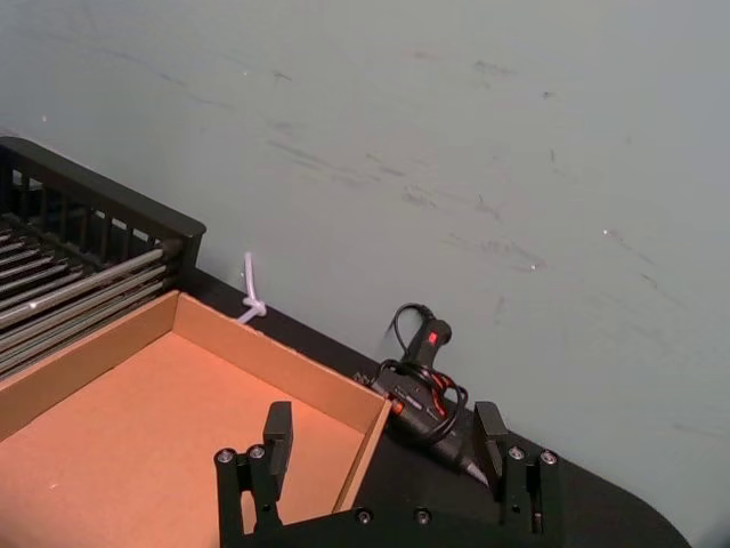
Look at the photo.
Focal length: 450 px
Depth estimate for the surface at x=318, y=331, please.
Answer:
Around 46.5 cm.
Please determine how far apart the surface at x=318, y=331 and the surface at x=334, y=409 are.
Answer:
Around 12.0 cm.
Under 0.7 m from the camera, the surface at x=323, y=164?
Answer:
Yes.
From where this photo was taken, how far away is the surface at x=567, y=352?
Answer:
Around 39.9 cm.
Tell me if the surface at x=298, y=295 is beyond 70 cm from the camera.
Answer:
No.
